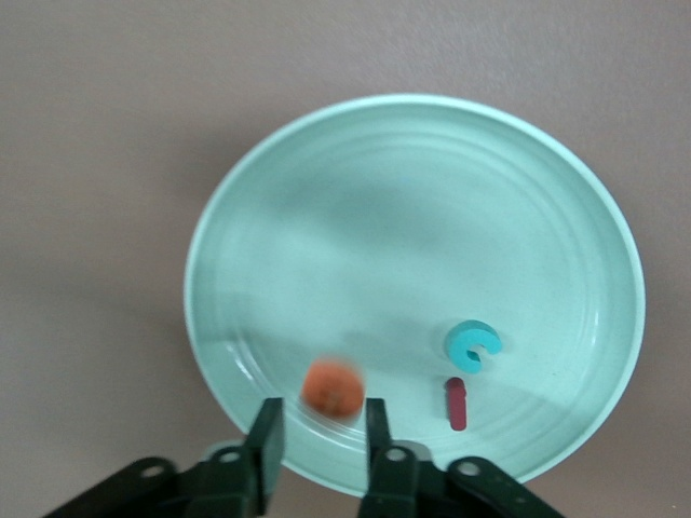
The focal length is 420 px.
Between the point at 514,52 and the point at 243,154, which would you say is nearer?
the point at 514,52

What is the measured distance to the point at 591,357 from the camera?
18.7 centimetres

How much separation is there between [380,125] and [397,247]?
0.179 feet

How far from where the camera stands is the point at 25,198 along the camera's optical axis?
214 millimetres

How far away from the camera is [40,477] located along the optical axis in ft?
0.92

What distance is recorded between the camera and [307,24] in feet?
0.56

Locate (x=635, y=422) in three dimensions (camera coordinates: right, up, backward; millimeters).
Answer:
(147, -81, -212)

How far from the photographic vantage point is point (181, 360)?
0.23 metres

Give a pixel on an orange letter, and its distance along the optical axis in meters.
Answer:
[332, 389], 0.192 meters

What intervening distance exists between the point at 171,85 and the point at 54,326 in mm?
155

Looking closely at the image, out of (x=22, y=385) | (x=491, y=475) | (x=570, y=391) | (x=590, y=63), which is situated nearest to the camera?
(x=491, y=475)

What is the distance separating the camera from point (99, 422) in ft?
0.84

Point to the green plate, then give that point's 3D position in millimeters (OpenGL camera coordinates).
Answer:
(324, 193), at (-11, 31, -185)

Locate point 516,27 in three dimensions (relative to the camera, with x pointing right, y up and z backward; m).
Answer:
(0.066, 0.093, -0.163)

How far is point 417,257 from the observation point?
0.628ft

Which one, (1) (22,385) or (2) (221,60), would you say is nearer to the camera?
(2) (221,60)

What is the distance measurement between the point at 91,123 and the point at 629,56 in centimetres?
23.5

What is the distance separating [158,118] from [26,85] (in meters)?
0.07

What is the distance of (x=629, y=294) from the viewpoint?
0.17m
